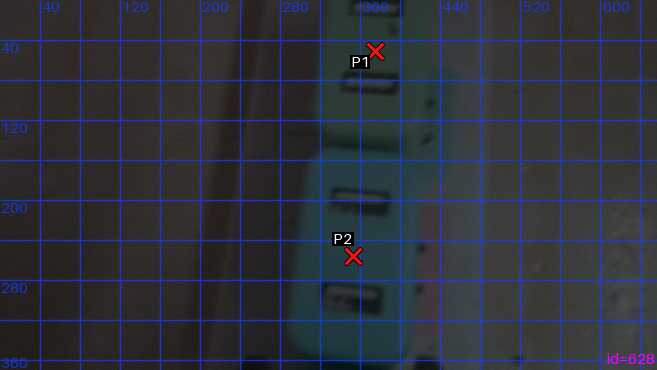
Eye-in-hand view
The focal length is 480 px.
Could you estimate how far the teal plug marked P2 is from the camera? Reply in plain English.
The camera is separated from the teal plug marked P2 by 9.7 centimeters.
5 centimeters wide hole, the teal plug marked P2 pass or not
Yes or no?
Yes
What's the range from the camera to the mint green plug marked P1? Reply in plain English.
The mint green plug marked P1 has a depth from the camera of 10.7 centimeters.
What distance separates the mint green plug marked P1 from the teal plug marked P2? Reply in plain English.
The vector from the mint green plug marked P1 to the teal plug marked P2 has a length of 4.2 centimeters.
